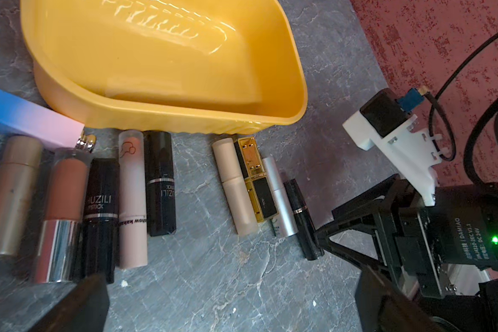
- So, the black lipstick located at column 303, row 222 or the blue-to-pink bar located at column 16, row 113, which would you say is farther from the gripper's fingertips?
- The black lipstick.
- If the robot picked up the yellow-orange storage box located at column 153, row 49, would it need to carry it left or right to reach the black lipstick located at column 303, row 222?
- Right.
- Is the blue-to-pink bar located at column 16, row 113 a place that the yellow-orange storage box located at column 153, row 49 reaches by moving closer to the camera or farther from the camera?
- Closer.
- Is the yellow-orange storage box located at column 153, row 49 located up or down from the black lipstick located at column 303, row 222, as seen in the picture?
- Up.
